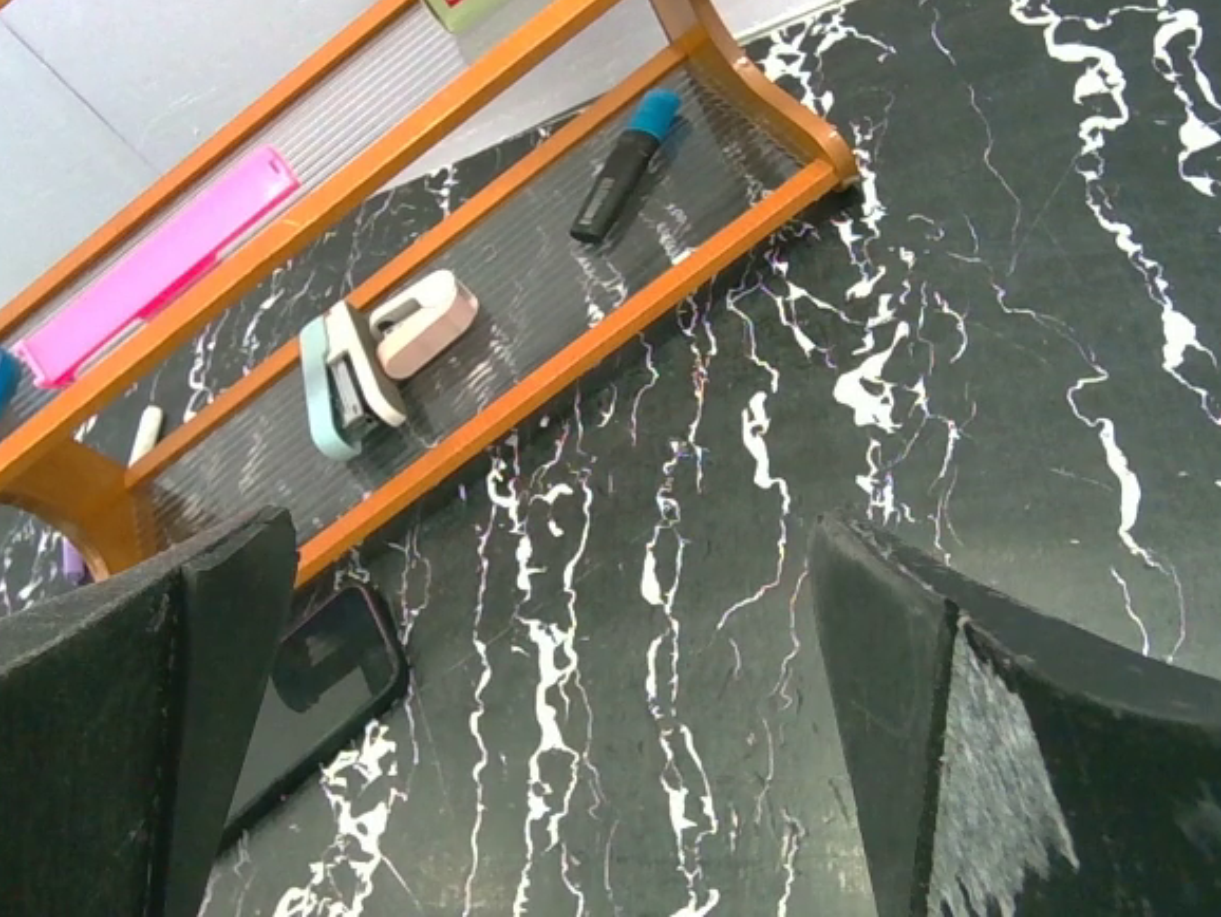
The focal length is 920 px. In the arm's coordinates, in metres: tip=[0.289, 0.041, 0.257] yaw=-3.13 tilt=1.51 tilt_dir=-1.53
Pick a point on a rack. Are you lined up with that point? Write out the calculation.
Rack: pixel (366, 104)
Where the gripper would land if lowered vertically: (890, 825)
Error right in the image ≈ -0.155 m
Error up in the image ≈ 0.320 m
Image right, in the arm's axes = (cos(yaw), sin(yaw)) = (cos(-3.13), sin(-3.13)) = (-1.000, -0.012)
Image up, in the arm's axes = (-sin(yaw), cos(yaw)) = (0.012, -1.000)
Move = error right · image right + error up · image up = -0.155 · (-1.000, -0.012) + 0.320 · (0.012, -1.000) = (0.159, -0.318) m
New position = tip + move = (0.289, 0.041) + (0.159, -0.318) = (0.448, -0.277) m
Length of the move = √(0.159² + (-0.318)²) = 0.356 m
Lined up (within 0.02 m)? 0.356 ≥ 0.02, so no
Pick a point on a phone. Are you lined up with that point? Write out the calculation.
Phone: pixel (334, 685)
Where the gripper would land if lowered vertically: (890, 825)
Error right in the image ≈ -0.257 m
Error up in the image ≈ 0.092 m
Image right, in the arm's axes = (cos(yaw), sin(yaw)) = (cos(-3.13), sin(-3.13)) = (-1.000, -0.012)
Image up, in the arm's axes = (-sin(yaw), cos(yaw)) = (0.012, -1.000)
Move = error right · image right + error up · image up = -0.257 · (-1.000, -0.012) + 0.092 · (0.012, -1.000) = (0.258, -0.089) m
New position = tip + move = (0.289, 0.041) + (0.258, -0.089) = (0.547, -0.048) m
Length of the move = √(0.258² + (-0.089)²) = 0.273 m
Lined up (within 0.02 m)? 0.273 ≥ 0.02, so no
